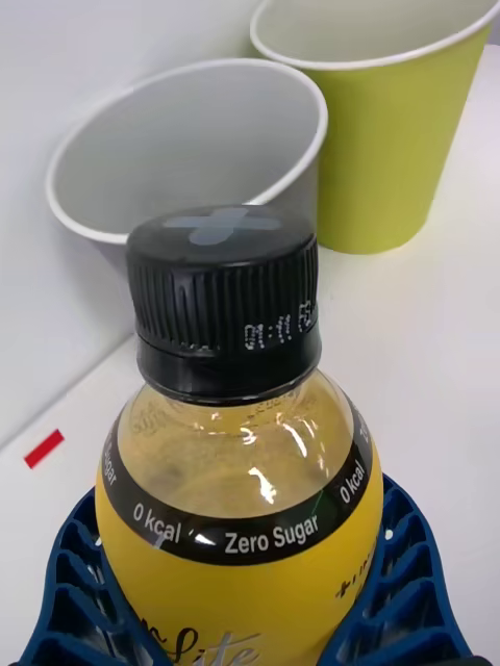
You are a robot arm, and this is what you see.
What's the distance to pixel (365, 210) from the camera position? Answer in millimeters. 438 millimeters.
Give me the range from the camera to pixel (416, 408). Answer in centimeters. 38.8 centimeters.
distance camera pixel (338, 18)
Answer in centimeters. 42.4 centimeters.
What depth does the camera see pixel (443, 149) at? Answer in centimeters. 39.9 centimeters.
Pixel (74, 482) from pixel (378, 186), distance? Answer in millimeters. 435 millimeters.
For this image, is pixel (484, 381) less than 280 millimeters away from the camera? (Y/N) N.
